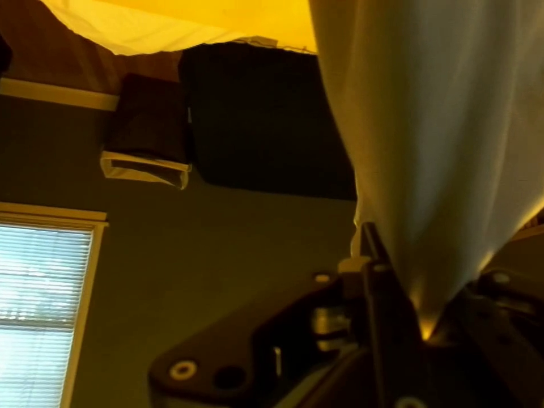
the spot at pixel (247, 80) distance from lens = 1.66 m
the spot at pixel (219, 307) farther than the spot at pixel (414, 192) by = 2.37 m
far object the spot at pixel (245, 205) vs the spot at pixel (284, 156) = The spot at pixel (245, 205)
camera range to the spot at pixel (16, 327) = 2.38 m
